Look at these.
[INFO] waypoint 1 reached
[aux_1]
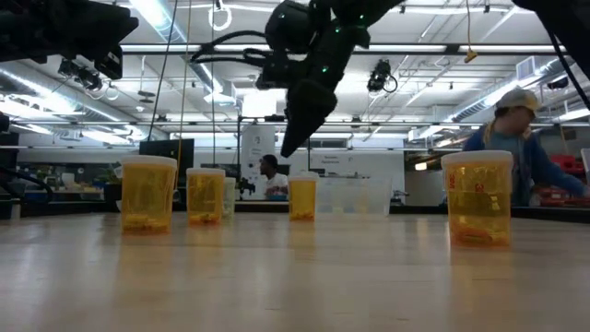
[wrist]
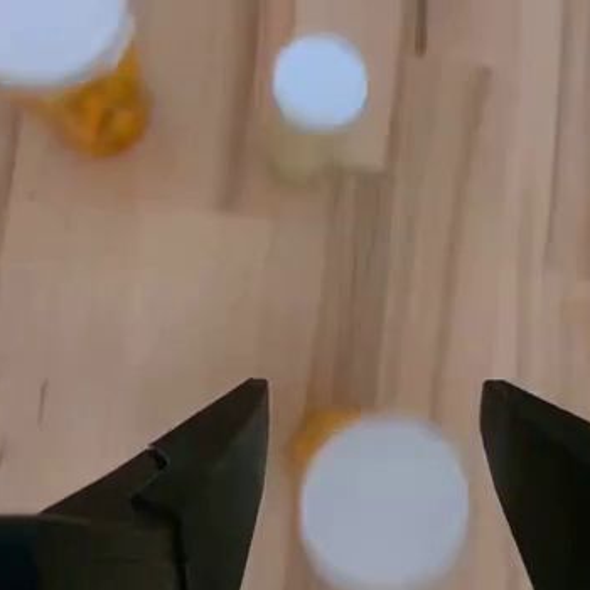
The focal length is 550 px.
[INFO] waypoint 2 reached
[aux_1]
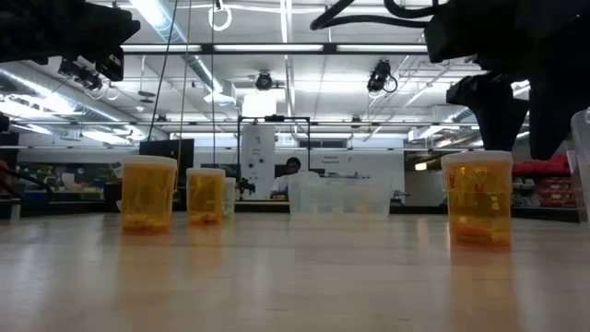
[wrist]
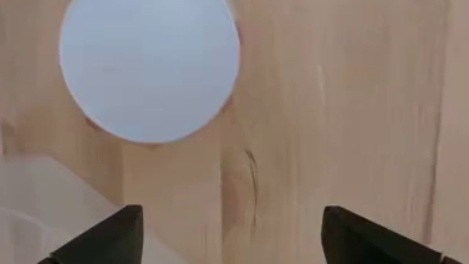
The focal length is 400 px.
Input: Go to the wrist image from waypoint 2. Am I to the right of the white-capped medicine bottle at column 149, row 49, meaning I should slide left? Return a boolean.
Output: True
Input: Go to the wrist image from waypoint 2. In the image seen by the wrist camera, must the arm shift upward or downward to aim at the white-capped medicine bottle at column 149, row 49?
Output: Up.
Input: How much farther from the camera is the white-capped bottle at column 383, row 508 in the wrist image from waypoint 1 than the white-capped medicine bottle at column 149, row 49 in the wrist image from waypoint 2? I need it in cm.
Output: 4.3cm.
